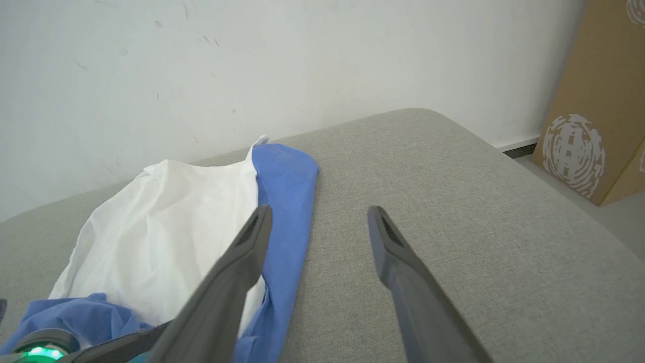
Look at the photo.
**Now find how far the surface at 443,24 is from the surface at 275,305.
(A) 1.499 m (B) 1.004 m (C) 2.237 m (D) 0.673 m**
D

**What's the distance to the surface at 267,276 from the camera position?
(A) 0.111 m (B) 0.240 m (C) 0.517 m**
B

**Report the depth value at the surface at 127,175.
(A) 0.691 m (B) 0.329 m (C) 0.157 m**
A

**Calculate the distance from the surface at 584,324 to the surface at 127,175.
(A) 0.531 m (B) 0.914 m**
B

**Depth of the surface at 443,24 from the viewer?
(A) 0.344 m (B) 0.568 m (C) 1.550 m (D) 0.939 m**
B

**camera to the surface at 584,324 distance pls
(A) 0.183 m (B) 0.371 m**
A

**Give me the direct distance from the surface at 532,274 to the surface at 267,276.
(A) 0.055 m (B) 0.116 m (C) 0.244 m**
C

